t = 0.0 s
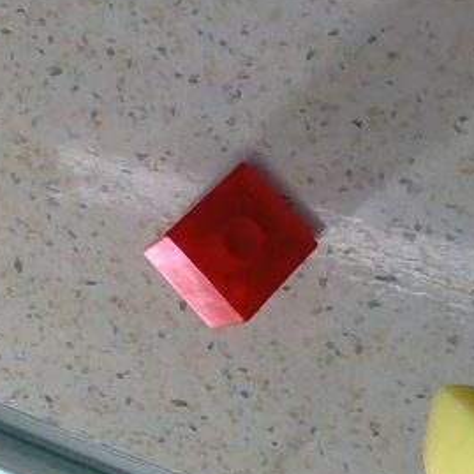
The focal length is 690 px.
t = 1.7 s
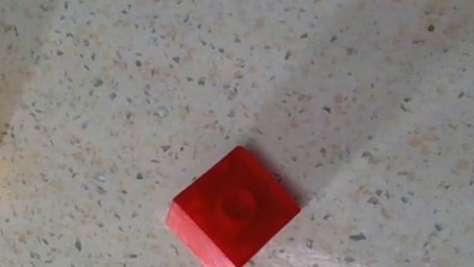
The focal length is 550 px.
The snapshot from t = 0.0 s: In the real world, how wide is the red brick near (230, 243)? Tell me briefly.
The red brick near (230, 243) is roughly 0.043 m across.
